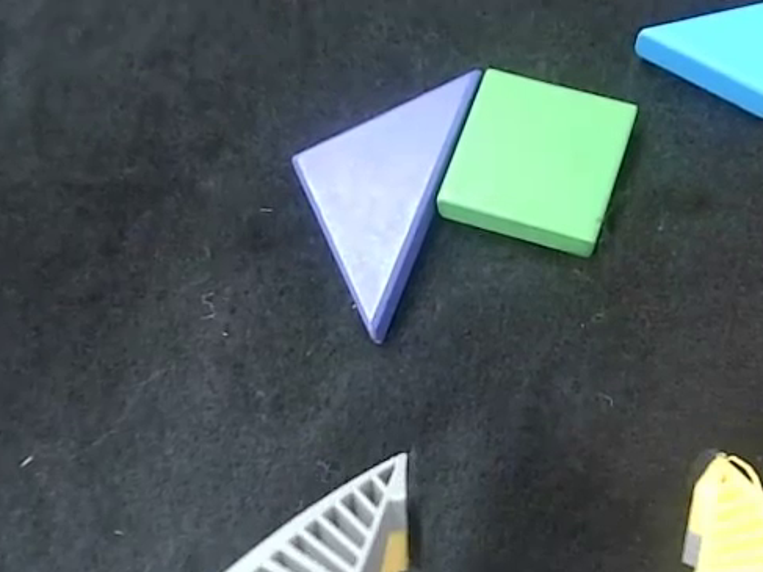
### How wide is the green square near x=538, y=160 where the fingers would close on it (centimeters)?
around 3.7 cm

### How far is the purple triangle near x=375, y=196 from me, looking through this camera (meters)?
around 0.165 m

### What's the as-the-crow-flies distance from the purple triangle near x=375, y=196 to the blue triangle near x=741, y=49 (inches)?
around 3.6 in

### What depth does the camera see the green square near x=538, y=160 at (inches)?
around 6.3 in

